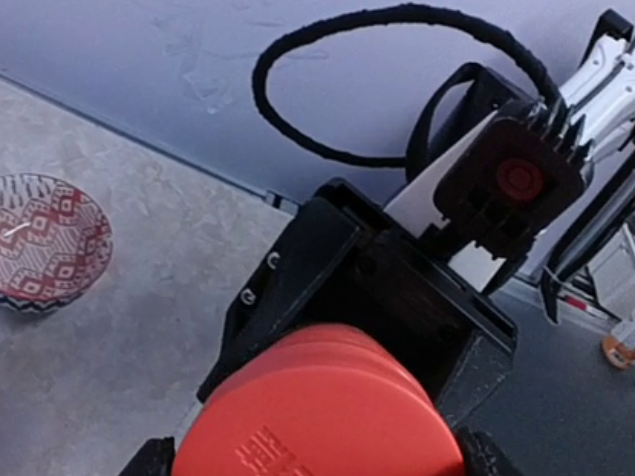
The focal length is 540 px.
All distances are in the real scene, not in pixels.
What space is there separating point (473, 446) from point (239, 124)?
1.862 feet

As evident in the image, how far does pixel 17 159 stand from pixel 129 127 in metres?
0.199

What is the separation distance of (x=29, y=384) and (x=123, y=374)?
0.226 feet

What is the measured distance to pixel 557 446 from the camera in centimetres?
49.2

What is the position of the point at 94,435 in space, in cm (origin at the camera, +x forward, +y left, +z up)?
(32.0, 14.5, -13.2)

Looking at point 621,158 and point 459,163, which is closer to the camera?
point 459,163

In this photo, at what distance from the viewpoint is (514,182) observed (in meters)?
0.155

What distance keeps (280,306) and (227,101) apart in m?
0.483

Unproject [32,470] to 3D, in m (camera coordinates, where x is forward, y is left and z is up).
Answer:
(0.283, 0.174, -0.147)

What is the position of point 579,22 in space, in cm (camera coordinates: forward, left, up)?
(49.1, -27.7, 22.2)

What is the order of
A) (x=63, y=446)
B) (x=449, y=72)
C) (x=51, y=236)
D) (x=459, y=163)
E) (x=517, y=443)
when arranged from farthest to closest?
1. (x=449, y=72)
2. (x=517, y=443)
3. (x=51, y=236)
4. (x=63, y=446)
5. (x=459, y=163)

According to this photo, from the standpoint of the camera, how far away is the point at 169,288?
43.8 cm

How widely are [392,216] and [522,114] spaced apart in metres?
0.079

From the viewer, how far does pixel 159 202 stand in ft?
1.647

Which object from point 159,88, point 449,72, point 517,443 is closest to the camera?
point 517,443

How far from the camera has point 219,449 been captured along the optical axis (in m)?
0.083

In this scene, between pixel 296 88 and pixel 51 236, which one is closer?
pixel 51 236

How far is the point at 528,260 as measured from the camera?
68.3 cm

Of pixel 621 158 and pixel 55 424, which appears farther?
pixel 621 158

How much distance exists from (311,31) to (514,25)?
390 millimetres

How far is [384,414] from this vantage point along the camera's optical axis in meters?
0.084

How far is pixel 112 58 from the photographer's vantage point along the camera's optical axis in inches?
22.81

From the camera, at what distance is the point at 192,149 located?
0.643 metres
